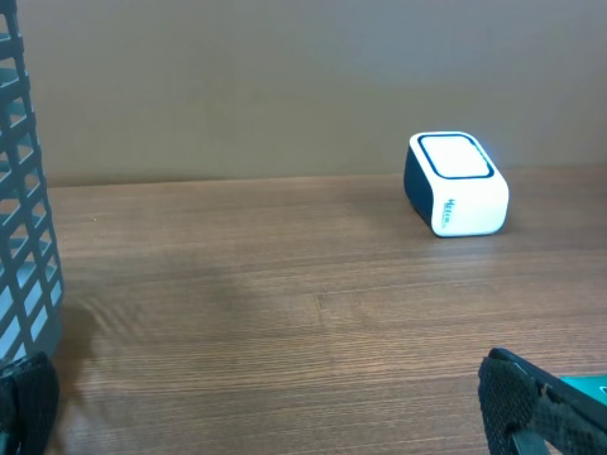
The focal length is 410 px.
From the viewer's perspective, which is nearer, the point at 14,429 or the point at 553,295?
the point at 14,429

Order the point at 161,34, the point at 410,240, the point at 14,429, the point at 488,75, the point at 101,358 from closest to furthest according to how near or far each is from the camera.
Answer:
the point at 14,429, the point at 101,358, the point at 410,240, the point at 161,34, the point at 488,75

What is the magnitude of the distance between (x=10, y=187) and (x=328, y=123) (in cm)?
44.1

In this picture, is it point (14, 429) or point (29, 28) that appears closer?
point (14, 429)

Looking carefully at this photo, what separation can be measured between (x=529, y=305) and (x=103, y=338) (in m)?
0.374

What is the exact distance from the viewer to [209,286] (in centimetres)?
39.2

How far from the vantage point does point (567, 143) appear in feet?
2.210

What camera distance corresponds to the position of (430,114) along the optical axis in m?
0.618

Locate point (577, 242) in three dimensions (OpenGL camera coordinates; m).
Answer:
(0.307, -0.016, -0.483)

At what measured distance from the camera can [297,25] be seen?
531 mm

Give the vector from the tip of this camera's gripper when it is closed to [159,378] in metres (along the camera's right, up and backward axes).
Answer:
(-0.098, -0.078, -0.201)

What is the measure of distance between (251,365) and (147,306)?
11.9 cm

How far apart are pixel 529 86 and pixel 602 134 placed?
0.162 m

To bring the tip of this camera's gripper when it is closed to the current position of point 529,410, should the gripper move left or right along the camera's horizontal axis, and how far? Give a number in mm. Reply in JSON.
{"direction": "right", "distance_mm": 49}

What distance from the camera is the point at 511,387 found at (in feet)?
0.273

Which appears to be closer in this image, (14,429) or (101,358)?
(14,429)

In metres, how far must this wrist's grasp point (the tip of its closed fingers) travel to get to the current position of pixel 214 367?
0.233

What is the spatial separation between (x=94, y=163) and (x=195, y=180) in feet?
0.493

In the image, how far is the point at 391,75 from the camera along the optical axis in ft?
1.905

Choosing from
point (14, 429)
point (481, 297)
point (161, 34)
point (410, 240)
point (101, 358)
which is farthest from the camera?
point (161, 34)

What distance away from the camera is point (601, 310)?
0.382 metres

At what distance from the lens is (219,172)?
2.026ft

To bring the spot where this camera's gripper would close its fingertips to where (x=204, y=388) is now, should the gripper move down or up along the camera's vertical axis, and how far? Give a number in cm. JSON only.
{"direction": "down", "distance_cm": 8.2}

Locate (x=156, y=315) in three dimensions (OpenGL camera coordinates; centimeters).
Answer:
(-13.1, -7.8, -35.3)

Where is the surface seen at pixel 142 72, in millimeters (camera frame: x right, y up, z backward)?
(-216, 207, -533)

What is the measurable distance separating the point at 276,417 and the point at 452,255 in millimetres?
269

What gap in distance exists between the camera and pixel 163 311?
1.177 feet
